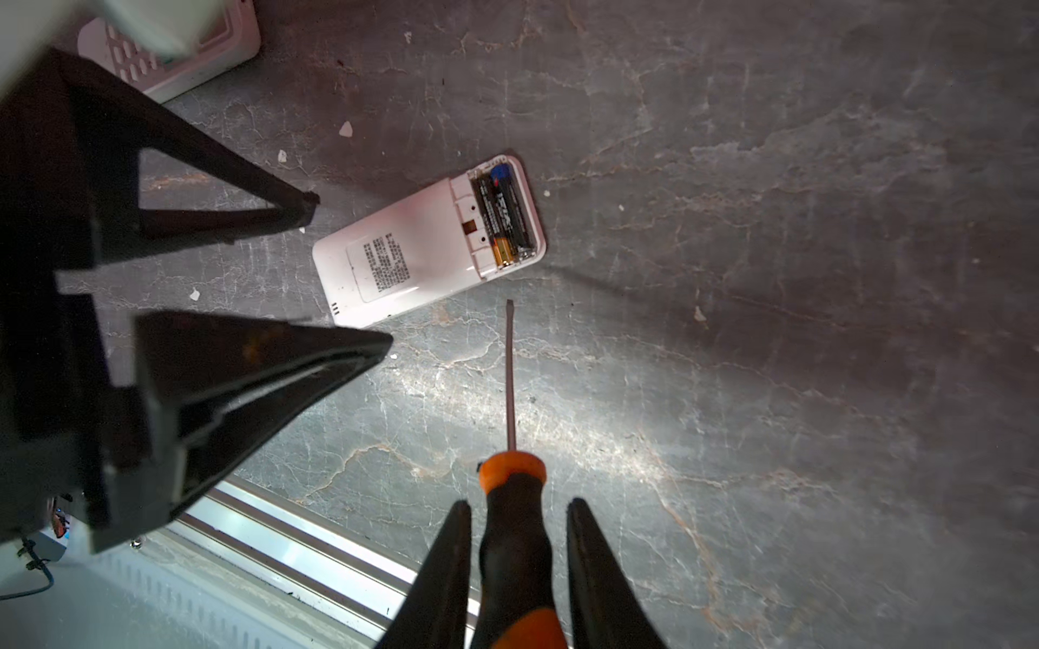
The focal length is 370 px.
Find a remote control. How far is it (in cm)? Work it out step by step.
Location: (433, 222)
Endpoints: (323, 285), (535, 202)
Span in the image = sqrt((535 - 323)**2 + (285 - 202)**2) = 228 px
Physical span ~ 12.8 cm
Distance = focal length * physical span / span in the image = 370 * 12.8 / 228 = 20.8 cm
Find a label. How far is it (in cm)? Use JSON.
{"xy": [385, 269], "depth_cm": 20.0}
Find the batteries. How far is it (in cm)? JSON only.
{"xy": [504, 217], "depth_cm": 18.8}
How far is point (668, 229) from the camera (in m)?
0.179
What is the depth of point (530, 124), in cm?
19.0
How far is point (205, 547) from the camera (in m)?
0.279
